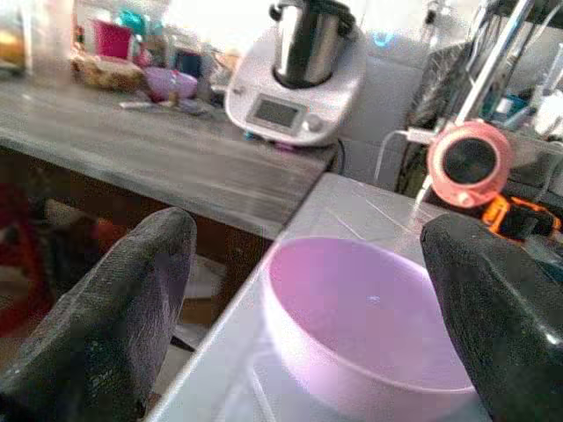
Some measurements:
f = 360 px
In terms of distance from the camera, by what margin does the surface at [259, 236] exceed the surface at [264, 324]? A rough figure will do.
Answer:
Along the depth axis, the surface at [259, 236] lies beyond the surface at [264, 324] by 182 mm.
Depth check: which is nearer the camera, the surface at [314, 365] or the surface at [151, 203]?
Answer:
Of the surface at [314, 365] and the surface at [151, 203], the one in front from the camera's view is the surface at [314, 365].
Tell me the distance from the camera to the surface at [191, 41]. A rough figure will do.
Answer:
From the viewpoint of this photo, the surface at [191, 41] is 1062 mm away.
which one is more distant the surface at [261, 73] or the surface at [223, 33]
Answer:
Checking the surface at [261, 73] against the surface at [223, 33], the farther from the camera turns out to be the surface at [223, 33].
